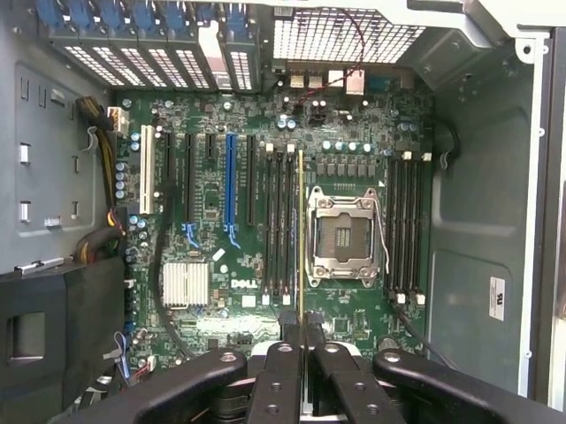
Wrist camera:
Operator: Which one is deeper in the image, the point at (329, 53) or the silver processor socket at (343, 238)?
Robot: the silver processor socket at (343, 238)
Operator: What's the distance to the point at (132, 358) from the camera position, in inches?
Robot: 14.0 in
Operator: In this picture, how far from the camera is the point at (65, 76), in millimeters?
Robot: 271 mm
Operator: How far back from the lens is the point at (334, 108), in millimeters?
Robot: 357 mm
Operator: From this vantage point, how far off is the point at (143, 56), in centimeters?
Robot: 26.7 cm
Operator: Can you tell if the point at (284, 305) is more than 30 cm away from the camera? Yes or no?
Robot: yes
